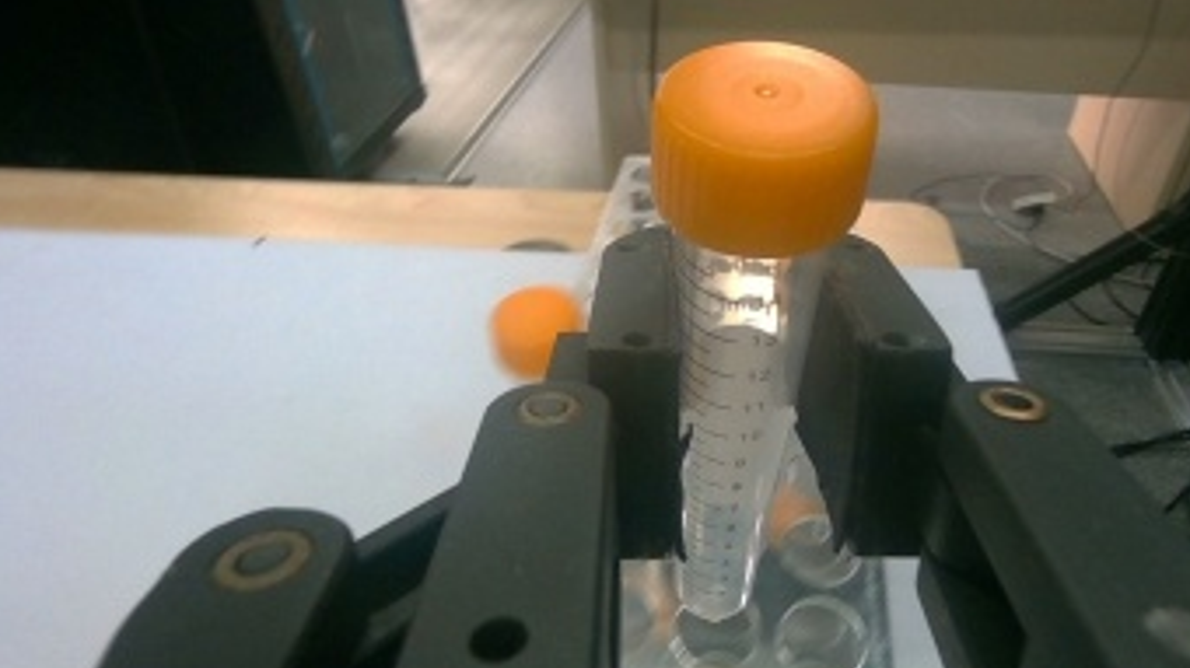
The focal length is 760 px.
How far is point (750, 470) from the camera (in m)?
0.100
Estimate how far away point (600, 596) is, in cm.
5.2
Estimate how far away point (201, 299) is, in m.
0.391
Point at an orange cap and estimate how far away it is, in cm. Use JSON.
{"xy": [761, 110], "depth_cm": 7.0}
